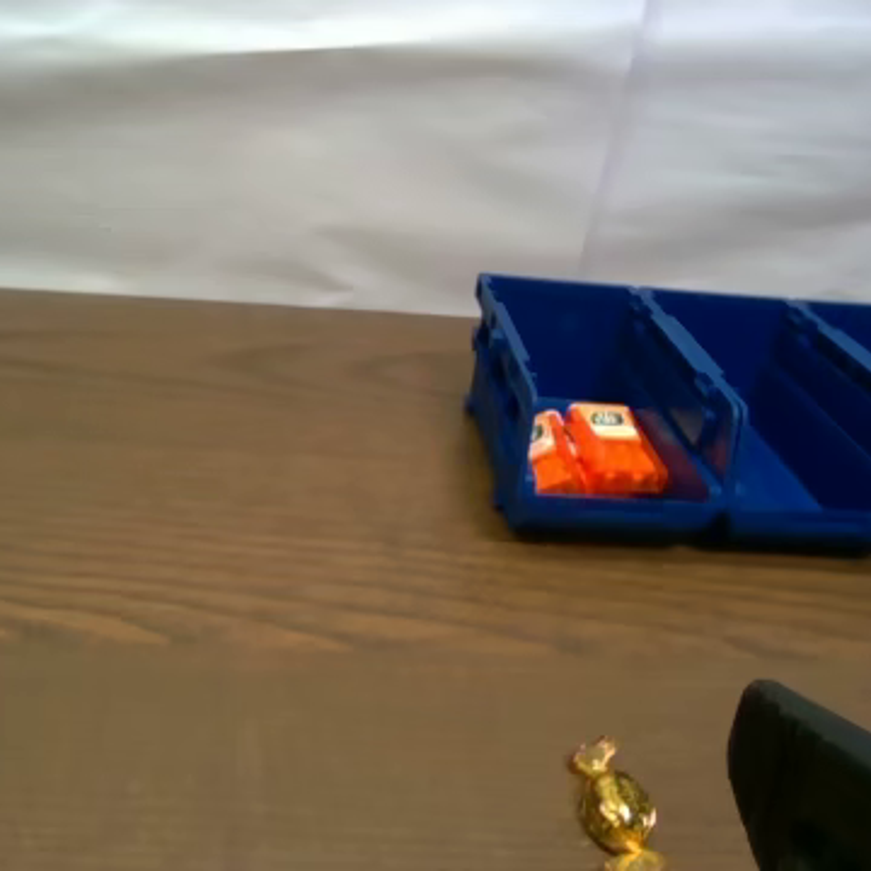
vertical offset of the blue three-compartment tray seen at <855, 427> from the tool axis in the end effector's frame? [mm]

Down: 105 mm.

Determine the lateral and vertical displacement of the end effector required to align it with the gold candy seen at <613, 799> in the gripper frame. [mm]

Right: 84 mm / down: 148 mm.

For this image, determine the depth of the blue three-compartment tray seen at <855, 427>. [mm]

411 mm.

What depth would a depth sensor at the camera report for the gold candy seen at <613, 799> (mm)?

258 mm.

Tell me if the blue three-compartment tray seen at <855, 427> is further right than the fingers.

Yes.

